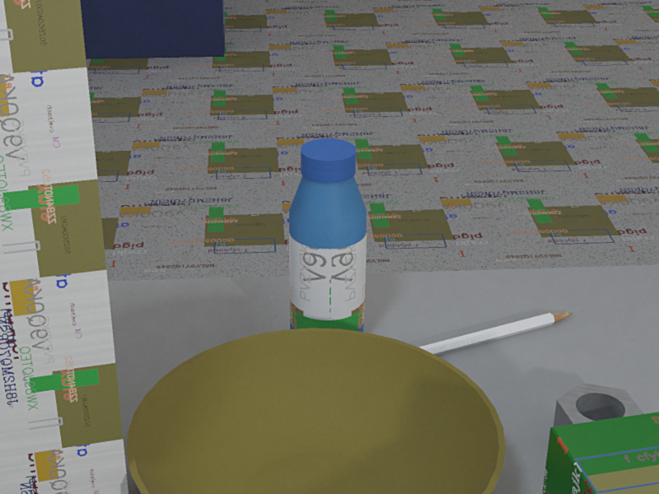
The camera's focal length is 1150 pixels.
Estimate depth: the bottle at 327,240. Measure in inches.
approx. 24 inches
The bottle at 327,240 to the pencil at 494,333, how far? Measure in inches.
approx. 5 inches
What depth does the camera see the point at 539,121 at? Measure in inches.
approx. 116 inches
depth from camera for the point at 511,470
Measure in inches.
approx. 23 inches
I'd like the distance from the camera to the pencil at 494,333. Measure in inches.
approx. 27 inches
Taking depth into account, what's the distance between the point at 539,121 and the point at 511,470? Measure in inches.
approx. 97 inches
